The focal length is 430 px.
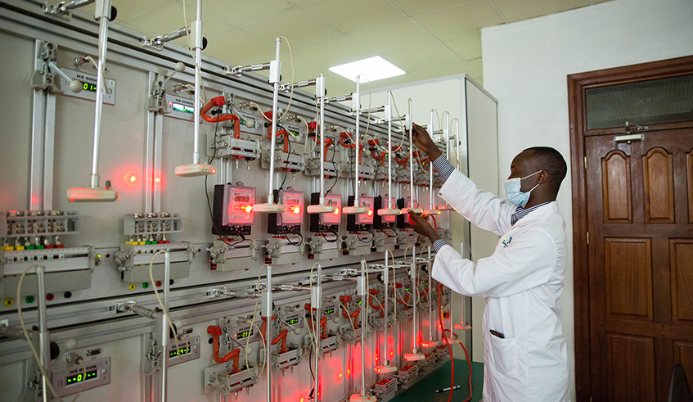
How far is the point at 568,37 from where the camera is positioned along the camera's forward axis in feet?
12.1

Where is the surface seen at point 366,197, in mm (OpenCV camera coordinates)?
(123, -20, 2562)

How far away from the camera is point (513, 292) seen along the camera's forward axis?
1.89m

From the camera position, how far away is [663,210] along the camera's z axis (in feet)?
10.7

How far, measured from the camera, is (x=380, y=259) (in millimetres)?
2846

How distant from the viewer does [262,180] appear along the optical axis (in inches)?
79.0

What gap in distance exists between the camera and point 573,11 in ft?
12.1

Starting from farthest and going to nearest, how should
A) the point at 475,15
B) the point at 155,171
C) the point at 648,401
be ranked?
the point at 475,15 → the point at 648,401 → the point at 155,171

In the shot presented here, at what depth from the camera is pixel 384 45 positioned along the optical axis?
447 cm

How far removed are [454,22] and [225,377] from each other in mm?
3593

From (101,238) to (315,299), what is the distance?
2.61 feet

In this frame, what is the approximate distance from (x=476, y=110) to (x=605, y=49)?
1171 mm

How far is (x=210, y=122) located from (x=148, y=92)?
262 mm

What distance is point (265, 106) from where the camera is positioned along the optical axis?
2.03 m

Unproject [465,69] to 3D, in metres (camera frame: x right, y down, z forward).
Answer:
(1.47, -1.63, 5.25)

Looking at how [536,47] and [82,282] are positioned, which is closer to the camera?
[82,282]

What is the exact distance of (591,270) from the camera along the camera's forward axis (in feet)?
11.4

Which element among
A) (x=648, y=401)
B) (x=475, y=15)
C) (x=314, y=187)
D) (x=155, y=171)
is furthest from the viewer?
(x=475, y=15)

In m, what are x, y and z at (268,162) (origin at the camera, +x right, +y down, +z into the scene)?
(-0.37, -0.18, 2.01)

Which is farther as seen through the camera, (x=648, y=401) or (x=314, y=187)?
(x=648, y=401)

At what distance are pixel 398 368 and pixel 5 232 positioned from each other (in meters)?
2.32

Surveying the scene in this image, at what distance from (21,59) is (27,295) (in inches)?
27.6

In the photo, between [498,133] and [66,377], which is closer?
[66,377]
